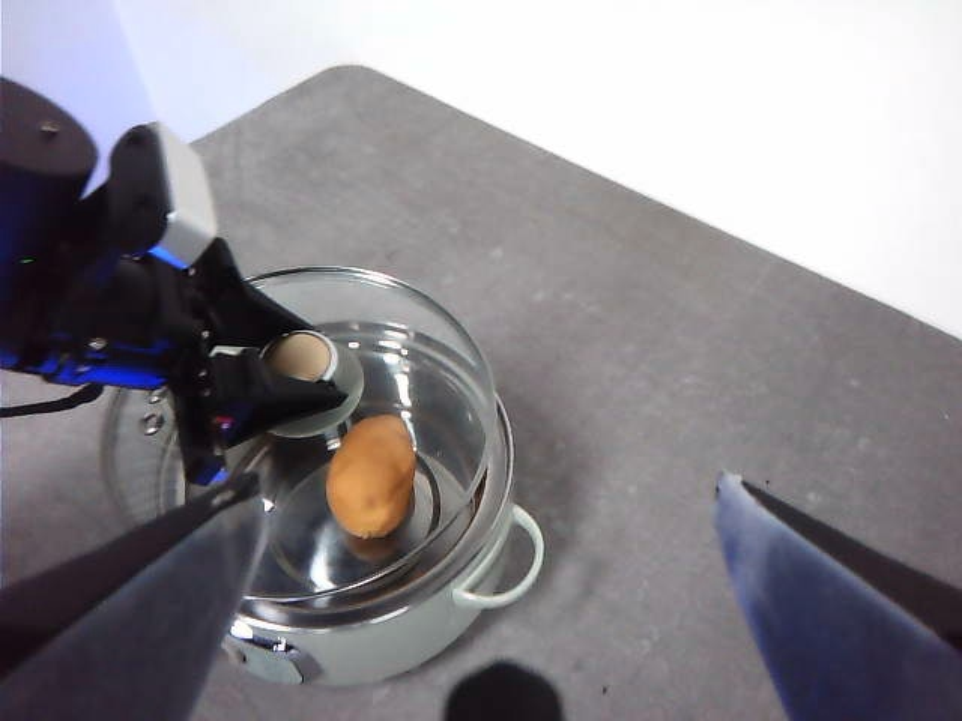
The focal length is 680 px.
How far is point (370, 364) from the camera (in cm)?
52.3
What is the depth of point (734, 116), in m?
0.724
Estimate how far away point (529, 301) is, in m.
0.732
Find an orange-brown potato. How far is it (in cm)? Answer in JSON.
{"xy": [370, 476], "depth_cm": 48.3}
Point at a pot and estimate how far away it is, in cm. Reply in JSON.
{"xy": [450, 600], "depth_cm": 42.4}
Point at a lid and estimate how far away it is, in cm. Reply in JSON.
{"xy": [423, 355], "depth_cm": 51.4}
